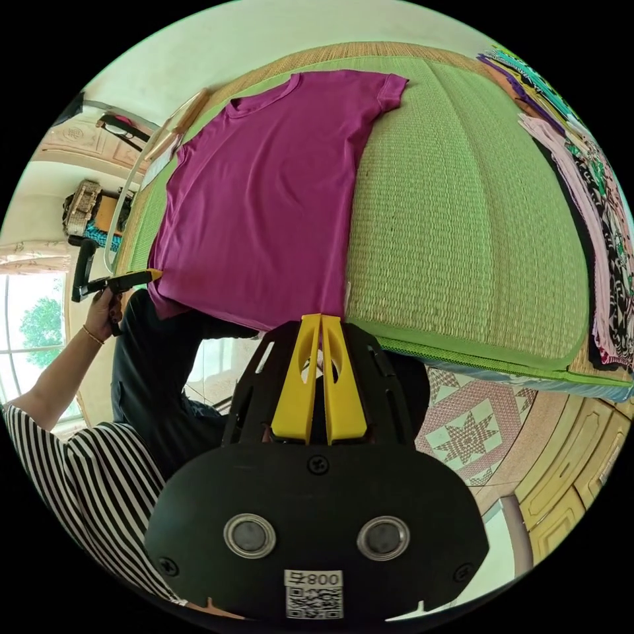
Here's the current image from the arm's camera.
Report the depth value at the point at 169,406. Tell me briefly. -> Measured from the camera, the point at 169,406 is 22.8 centimetres away.
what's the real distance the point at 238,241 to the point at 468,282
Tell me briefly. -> Between the point at 238,241 and the point at 468,282, the distance is 25.6 centimetres.
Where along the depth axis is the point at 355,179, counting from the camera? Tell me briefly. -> Seen from the camera, the point at 355,179 lies at a depth of 16.1 centimetres.
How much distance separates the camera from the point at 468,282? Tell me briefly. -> The depth of the point at 468,282 is 12.6 centimetres.
